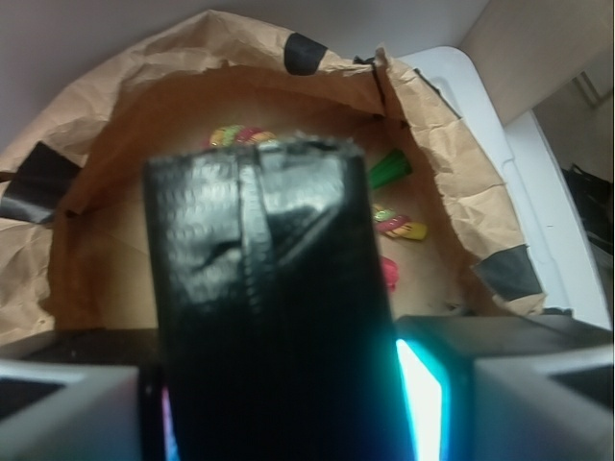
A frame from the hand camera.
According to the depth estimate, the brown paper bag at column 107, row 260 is 22.4 centimetres from the camera.
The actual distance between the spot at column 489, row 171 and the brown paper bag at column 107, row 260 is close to 24.0 centimetres.
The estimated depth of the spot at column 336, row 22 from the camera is 19.2 centimetres.
